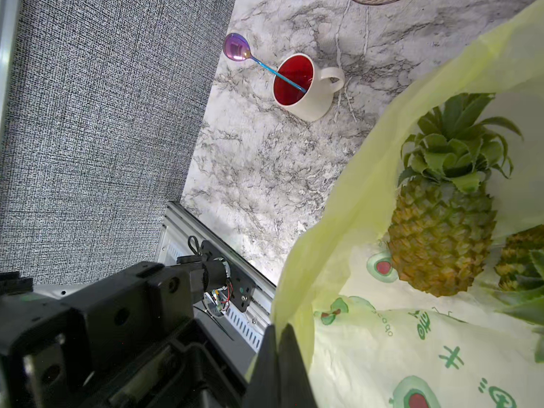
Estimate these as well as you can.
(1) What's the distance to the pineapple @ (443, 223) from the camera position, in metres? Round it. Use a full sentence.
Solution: The distance from the camera to the pineapple @ (443, 223) is 0.24 metres.
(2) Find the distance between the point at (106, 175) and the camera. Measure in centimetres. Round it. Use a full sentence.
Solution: The z-distance from the camera to the point at (106, 175) is 63 centimetres.
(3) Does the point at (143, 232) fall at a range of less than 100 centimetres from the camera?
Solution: yep
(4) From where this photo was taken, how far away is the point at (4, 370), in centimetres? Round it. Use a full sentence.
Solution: The camera sees the point at (4, 370) at a depth of 9 centimetres.
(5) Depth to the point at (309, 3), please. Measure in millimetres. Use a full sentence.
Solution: Measured from the camera, the point at (309, 3) is 504 millimetres away.
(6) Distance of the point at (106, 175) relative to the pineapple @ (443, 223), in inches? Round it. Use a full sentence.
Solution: A straight line from the pineapple @ (443, 223) to the point at (106, 175) would be 28 inches long.
